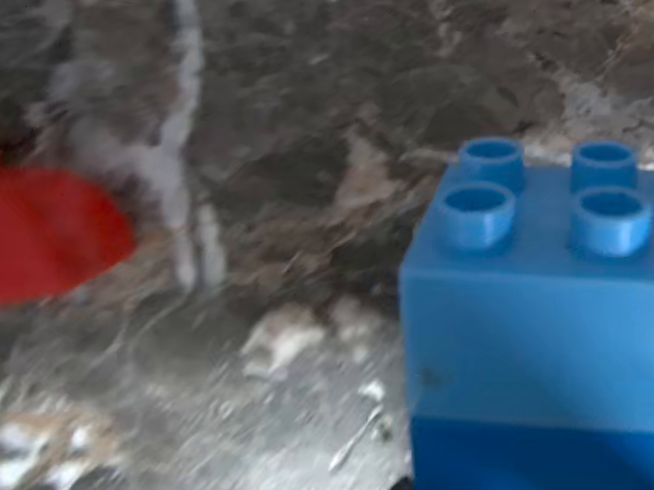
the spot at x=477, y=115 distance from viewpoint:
5.5 in
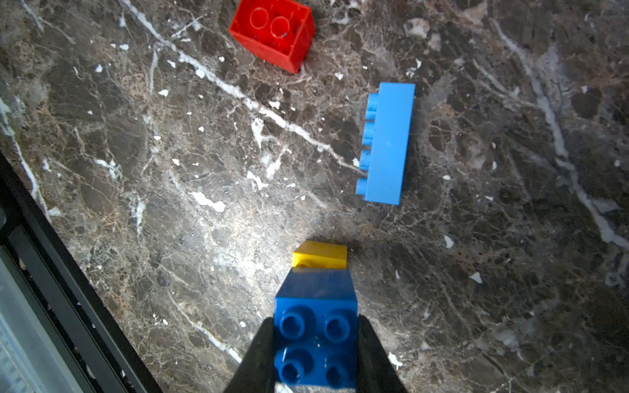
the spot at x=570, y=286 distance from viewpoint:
5.5 in
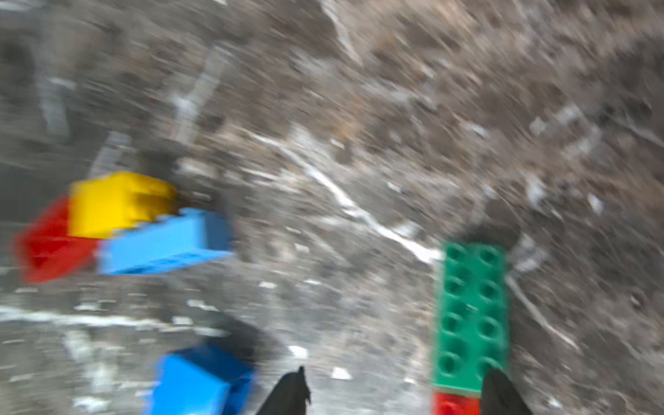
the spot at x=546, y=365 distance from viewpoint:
7.6 in
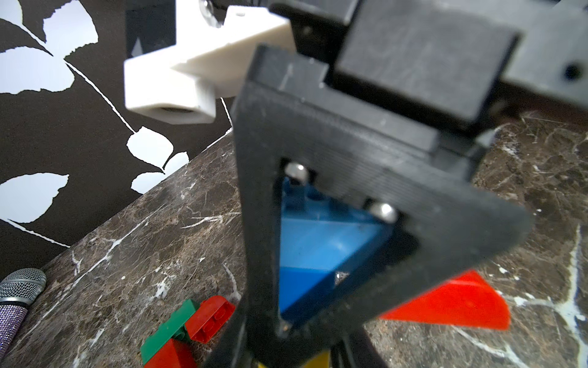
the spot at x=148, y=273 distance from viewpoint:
12.8 in
